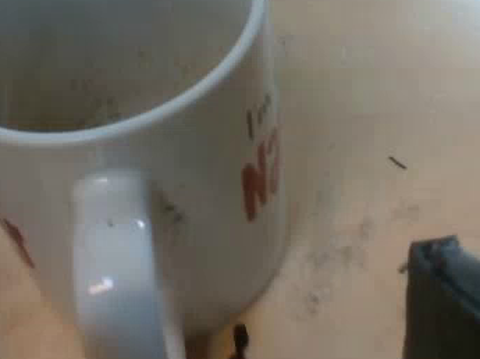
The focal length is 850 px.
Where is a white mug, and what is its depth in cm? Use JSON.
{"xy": [95, 49], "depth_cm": 24.0}
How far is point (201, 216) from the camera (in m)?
0.197
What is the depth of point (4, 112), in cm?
22.5
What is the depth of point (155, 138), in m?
0.171
